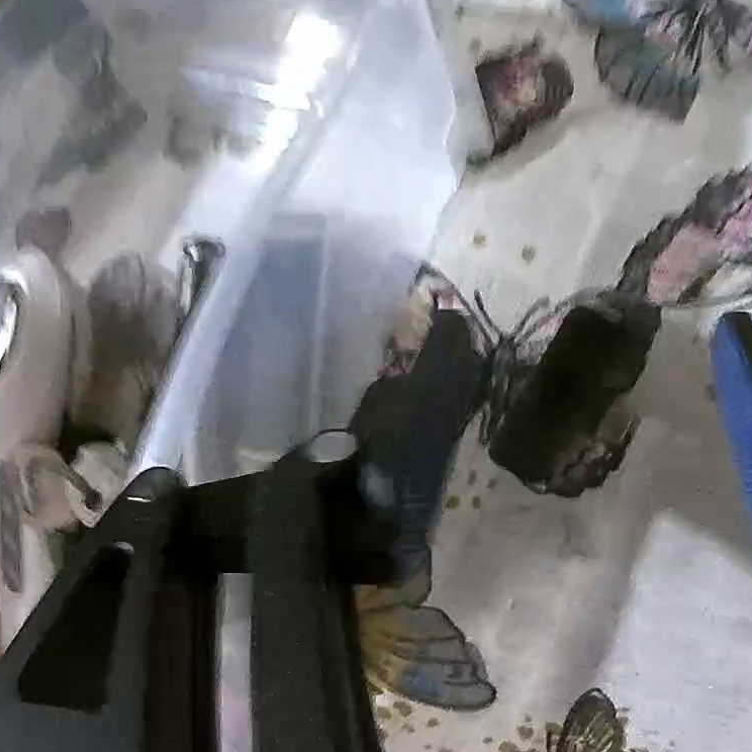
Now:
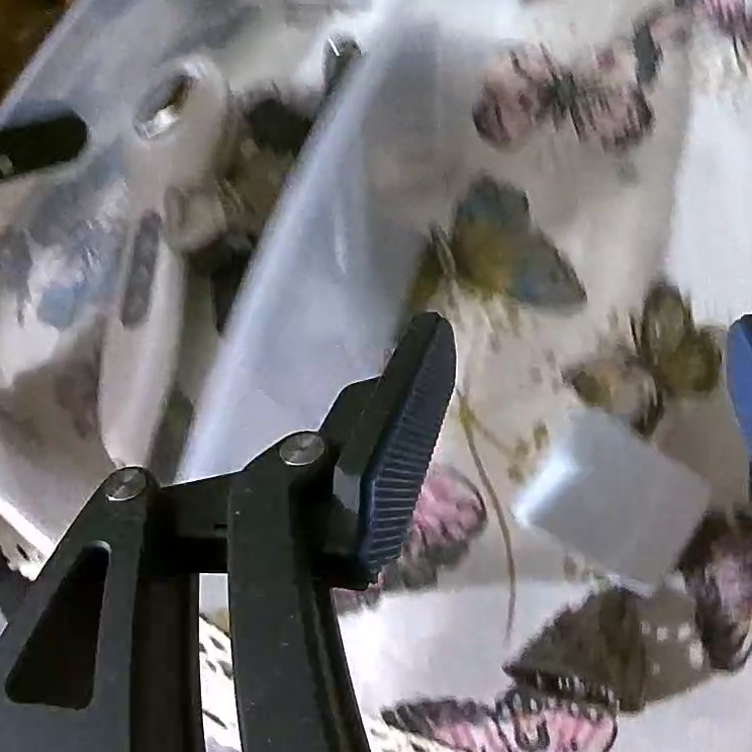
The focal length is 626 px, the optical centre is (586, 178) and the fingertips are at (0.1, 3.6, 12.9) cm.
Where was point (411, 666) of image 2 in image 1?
out of view
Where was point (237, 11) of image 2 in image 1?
[121, 110]
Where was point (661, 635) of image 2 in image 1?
out of view
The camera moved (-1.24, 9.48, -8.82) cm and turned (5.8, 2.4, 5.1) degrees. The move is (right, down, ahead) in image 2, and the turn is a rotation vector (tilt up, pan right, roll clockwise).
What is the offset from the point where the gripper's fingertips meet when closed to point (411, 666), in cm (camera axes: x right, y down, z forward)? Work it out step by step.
Same point in image 1: out of view, so can't triangulate
Depth by eye ≈ 11.8 cm
Right of the camera ≈ -4.4 cm
Down from the camera ≈ 12.4 cm
Offset = (right, down, depth) - fingertips = (-4.4, 12.4, 11.8) - (0.1, 3.6, 12.9) = (-4.5, 8.8, -1.1) cm
Would the fingertips close on that exact spot? no
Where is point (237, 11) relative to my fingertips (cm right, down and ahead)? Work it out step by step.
Same point in image 1: (121, 110)
Lens distortion: too large to triangulate
Depth by eye ≈ 27.5 cm
Right of the camera ≈ -17.8 cm
Down from the camera ≈ -8.5 cm
Offset = (right, down, depth) - fingertips = (-17.8, -8.5, 27.5) - (0.1, 3.6, 12.9) = (-17.9, -12.1, 14.6) cm
Would the fingertips close on that exact spot? no
